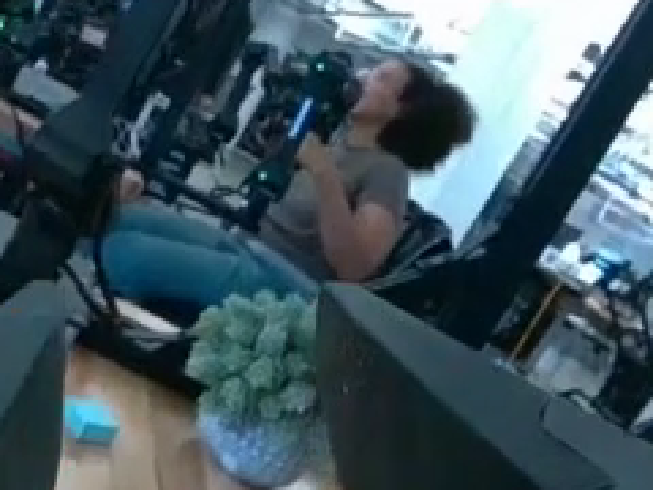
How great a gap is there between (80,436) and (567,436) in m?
0.554

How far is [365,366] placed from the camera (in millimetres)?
94

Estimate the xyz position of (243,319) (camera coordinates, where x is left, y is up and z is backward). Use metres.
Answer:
(0.064, -0.055, -0.666)

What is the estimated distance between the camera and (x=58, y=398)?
91mm

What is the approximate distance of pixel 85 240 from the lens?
0.757 metres

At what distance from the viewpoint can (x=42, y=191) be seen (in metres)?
0.716

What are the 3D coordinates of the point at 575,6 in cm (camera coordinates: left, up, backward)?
(-123.4, 122.6, -479.9)

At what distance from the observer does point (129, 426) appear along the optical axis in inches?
25.88

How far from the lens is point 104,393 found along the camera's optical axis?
681 millimetres

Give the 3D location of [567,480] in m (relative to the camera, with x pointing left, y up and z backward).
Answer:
(-0.016, -0.016, -0.069)

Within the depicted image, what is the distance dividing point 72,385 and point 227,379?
0.122 meters

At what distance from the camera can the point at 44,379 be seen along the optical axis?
3.20 inches

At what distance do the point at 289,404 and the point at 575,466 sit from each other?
57.5cm

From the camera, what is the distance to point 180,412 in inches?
29.13

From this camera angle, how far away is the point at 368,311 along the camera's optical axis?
0.100 meters
